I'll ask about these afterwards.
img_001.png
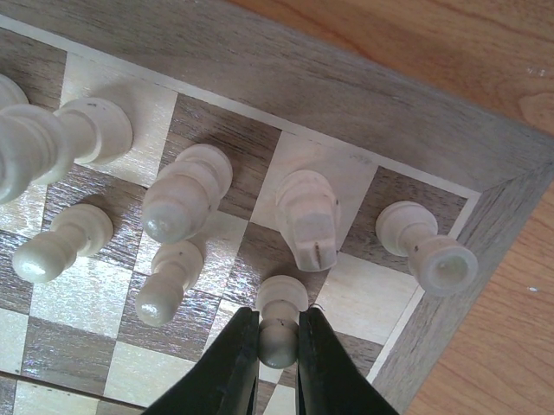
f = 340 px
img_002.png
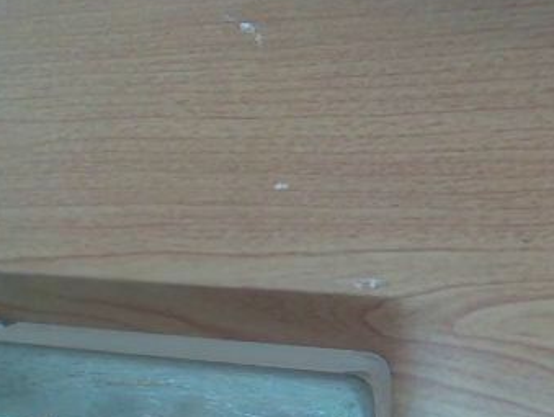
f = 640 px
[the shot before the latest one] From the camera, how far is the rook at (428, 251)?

7.8 cm.

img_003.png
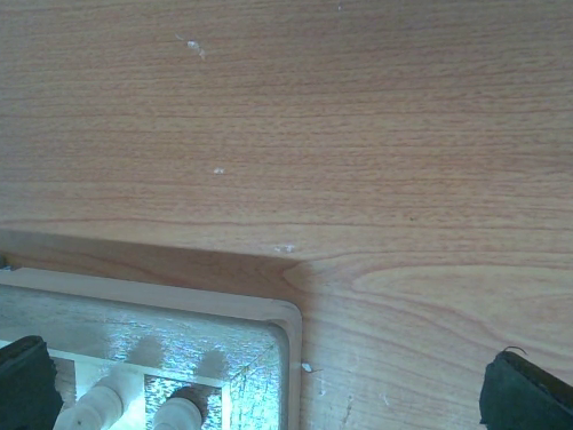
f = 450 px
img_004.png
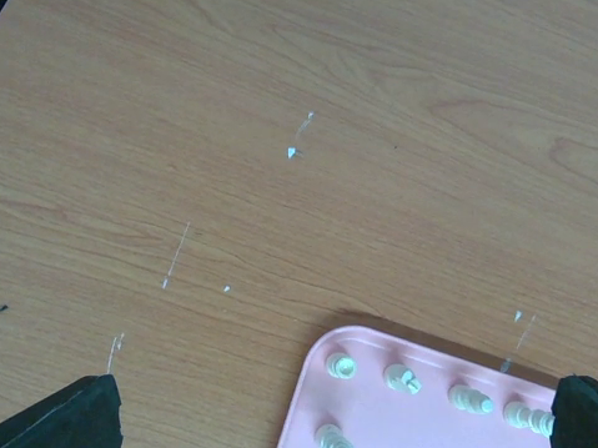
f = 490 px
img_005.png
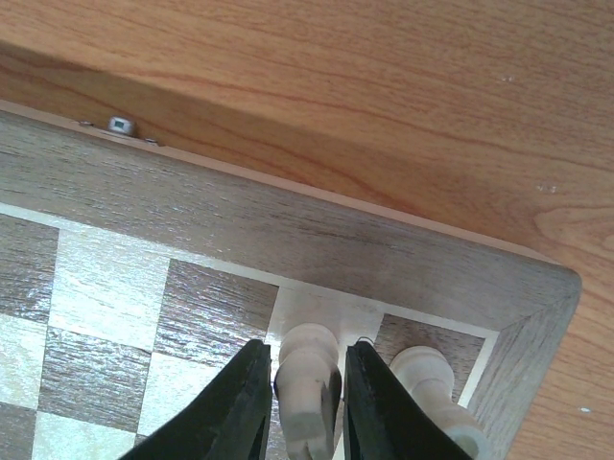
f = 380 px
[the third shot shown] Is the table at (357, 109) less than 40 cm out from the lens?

Yep.

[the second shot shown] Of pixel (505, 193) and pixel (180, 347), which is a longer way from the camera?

Pixel (180, 347) is further.

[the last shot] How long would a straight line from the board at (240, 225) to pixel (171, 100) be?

~4.9 cm

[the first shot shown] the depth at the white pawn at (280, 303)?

Approximately 9.6 cm.

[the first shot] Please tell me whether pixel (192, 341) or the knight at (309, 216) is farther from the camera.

My answer is pixel (192, 341).

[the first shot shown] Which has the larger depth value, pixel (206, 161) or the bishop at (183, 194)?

Pixel (206, 161) is deeper.

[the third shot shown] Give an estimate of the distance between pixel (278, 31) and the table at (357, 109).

Approximately 3.9 cm.

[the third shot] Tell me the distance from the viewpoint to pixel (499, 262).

Somewhere near 15.2 cm.

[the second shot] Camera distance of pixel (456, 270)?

It's 17.6 cm away.

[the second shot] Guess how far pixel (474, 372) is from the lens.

Somewhere near 17.6 cm.

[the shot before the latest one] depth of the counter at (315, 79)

I'd say 37.1 cm.

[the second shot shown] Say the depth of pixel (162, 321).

Maybe 21.2 cm.

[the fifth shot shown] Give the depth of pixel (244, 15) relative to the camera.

Roughly 11.0 cm from the viewpoint.

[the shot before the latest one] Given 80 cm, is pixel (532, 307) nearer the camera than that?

Yep.

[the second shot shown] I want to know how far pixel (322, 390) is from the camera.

Pixel (322, 390) sits about 16.7 cm away.

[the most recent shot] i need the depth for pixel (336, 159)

About 12.0 cm from the camera.

